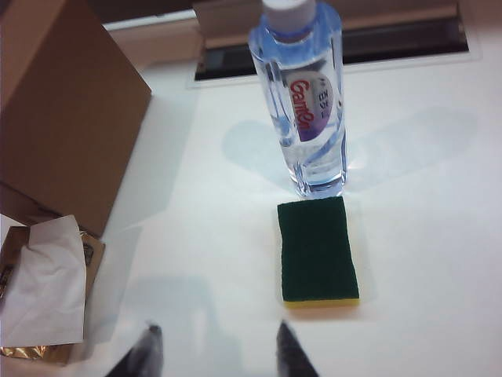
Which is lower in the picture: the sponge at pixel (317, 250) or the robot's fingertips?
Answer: The robot's fingertips.
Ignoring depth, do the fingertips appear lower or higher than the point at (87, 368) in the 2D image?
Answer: Higher.
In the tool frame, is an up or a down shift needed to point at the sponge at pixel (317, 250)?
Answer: Down.
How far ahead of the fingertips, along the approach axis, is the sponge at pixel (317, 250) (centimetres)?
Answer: 20.1 cm.
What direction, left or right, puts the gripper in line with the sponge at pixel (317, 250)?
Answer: Right.
